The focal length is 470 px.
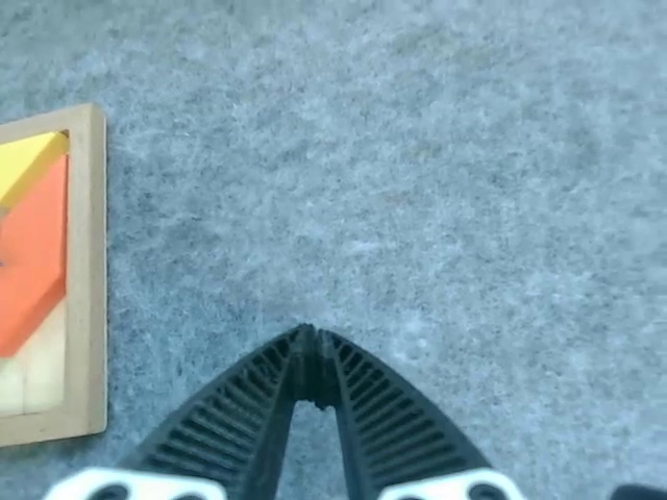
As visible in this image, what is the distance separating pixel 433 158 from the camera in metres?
0.159

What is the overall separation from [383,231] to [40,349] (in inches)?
4.94

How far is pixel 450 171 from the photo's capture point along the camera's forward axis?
15.7 cm

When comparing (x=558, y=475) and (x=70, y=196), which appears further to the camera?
(x=70, y=196)

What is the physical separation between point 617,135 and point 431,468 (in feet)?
0.406

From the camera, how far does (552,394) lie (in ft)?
0.444

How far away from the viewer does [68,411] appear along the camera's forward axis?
14.9 centimetres

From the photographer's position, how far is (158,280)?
0.165 meters

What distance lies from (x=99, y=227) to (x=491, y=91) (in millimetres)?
146

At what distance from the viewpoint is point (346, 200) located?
0.160m

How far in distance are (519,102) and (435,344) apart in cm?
8.6

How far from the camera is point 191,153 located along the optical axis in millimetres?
176

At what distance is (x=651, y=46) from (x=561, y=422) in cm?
12.6

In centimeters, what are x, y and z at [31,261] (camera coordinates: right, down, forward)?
(-10.9, 0.4, 16.4)

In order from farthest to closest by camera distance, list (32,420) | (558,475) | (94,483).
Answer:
(32,420)
(558,475)
(94,483)

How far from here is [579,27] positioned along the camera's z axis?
163mm

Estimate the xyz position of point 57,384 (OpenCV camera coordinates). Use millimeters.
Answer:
(-97, 45, 159)

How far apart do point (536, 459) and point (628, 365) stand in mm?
38

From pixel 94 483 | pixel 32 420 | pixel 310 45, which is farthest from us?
pixel 310 45

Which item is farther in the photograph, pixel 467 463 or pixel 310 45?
pixel 310 45

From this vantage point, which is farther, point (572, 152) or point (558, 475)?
point (572, 152)

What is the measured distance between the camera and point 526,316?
142 mm

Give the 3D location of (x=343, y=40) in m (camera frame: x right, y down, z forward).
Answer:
(-0.001, -0.079, 0.178)
